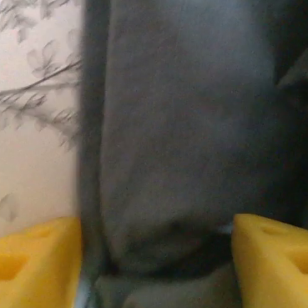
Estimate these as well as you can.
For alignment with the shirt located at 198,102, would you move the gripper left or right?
right
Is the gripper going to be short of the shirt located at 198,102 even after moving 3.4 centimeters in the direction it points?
nope
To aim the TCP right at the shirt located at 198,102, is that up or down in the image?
up
